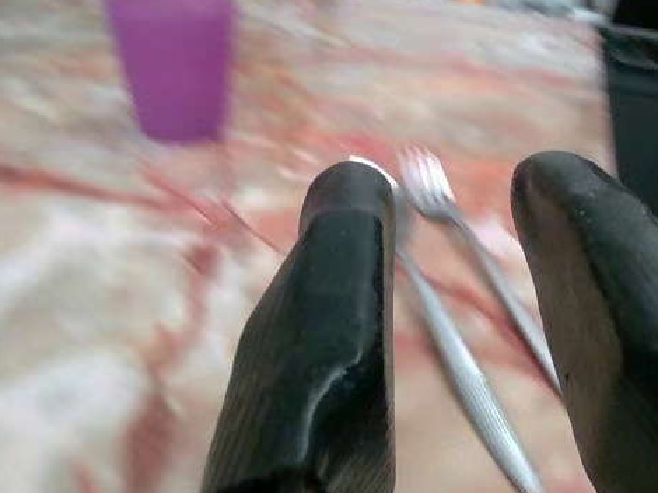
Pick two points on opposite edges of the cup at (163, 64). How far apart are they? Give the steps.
Real span ≈ 5.8 cm
Opposite edges: (122, 64), (230, 64)
Span in the image = 230 − 122 = 108 px
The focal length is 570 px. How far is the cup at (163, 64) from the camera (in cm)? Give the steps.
Depth = focal length × real span ÷ span in the image = 570 × 5.8 ÷ 108 = 30.6 cm
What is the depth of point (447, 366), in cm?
20.8
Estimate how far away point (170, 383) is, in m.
0.19
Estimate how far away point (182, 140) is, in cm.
34.3
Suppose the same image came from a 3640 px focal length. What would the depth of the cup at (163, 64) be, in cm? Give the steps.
Depth = focal length × real span ÷ span in the image = 3640 × 5.8 ÷ 108 = 195.5 cm
